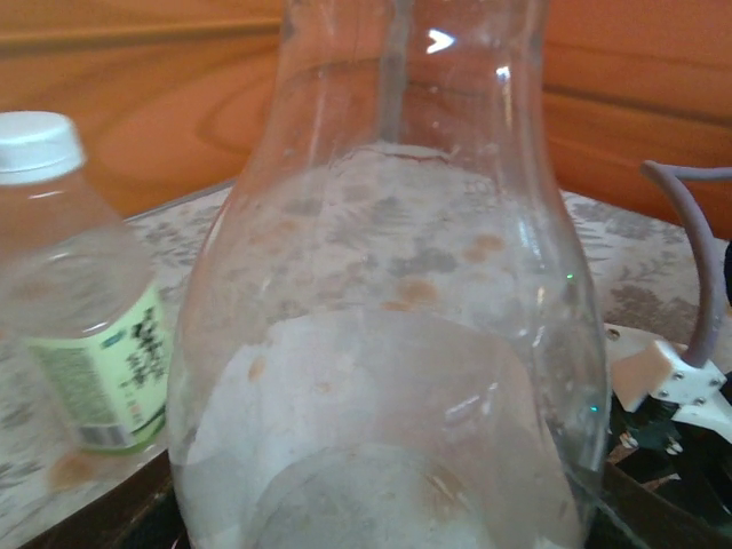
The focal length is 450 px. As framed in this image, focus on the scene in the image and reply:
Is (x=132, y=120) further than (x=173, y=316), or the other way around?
(x=132, y=120)

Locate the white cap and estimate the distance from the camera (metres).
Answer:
[34, 142], 0.165 metres

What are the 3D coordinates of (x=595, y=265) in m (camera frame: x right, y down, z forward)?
(0.250, -0.008, 0.485)

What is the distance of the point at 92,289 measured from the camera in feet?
0.65

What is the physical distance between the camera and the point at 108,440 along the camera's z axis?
0.24 metres

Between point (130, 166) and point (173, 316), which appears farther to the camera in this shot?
point (130, 166)

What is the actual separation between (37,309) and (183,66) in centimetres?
45.8

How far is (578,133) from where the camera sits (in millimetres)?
646

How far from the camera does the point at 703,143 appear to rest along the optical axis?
1.830 ft

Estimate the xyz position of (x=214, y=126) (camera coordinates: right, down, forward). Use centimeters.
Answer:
(-21.0, -20.3, 61.2)

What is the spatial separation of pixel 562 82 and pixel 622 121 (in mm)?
101

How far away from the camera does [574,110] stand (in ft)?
2.09

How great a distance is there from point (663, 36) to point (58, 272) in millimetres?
676

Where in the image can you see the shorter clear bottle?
(96,332)

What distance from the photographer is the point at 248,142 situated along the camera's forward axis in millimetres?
665

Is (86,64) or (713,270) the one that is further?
(86,64)

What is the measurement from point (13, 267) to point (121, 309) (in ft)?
0.15

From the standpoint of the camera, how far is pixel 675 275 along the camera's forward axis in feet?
1.57

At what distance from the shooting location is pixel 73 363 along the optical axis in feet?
0.66
